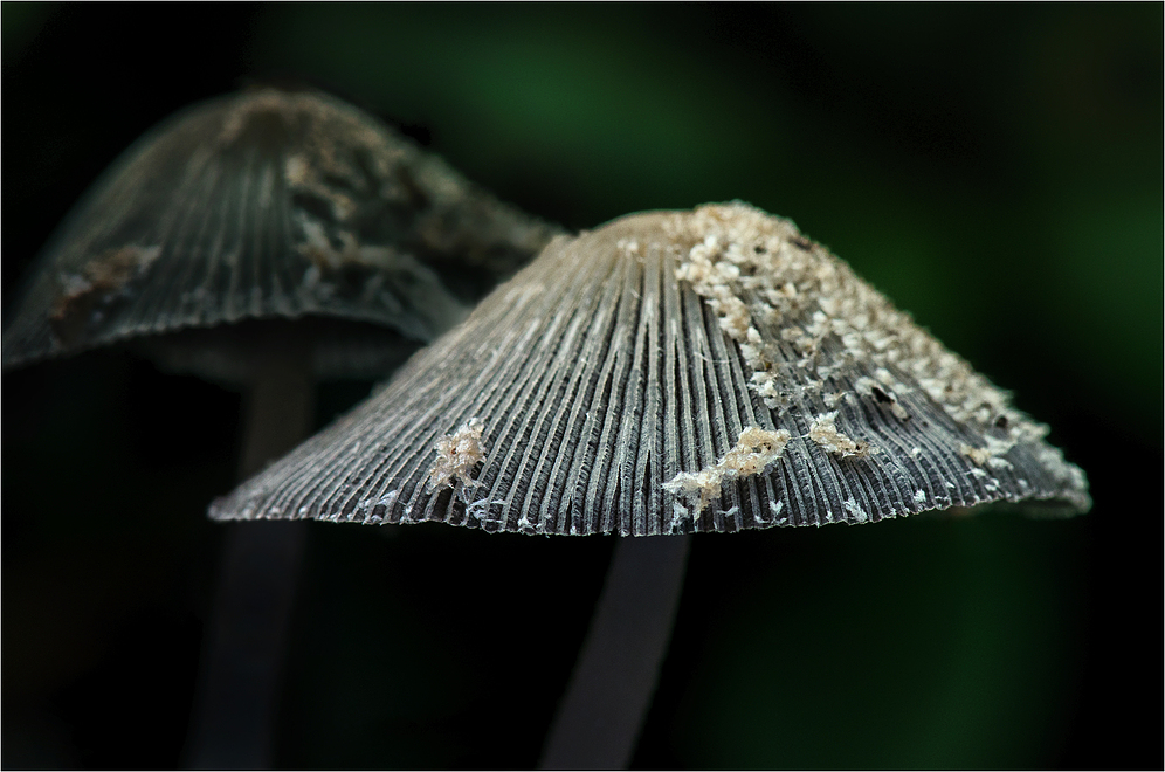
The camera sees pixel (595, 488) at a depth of 4cm.
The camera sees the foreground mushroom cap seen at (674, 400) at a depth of 5cm.
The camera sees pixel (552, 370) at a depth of 5cm.
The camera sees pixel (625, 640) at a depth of 5cm.
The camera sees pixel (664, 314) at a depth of 5cm.
